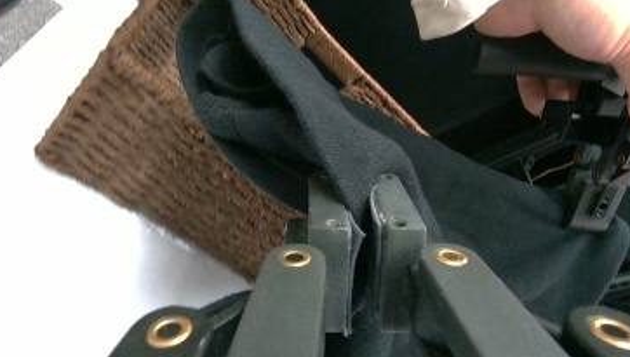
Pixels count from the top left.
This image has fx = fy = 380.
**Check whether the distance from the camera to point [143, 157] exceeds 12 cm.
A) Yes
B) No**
A)

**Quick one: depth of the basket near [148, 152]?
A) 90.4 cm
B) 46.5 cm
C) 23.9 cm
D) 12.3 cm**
C)

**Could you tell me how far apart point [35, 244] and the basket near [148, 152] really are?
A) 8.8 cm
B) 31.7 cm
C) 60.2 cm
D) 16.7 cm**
A)

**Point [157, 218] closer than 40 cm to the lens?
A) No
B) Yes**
B)

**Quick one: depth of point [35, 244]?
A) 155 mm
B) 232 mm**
B)

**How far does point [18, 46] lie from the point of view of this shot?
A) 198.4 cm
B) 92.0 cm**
B)

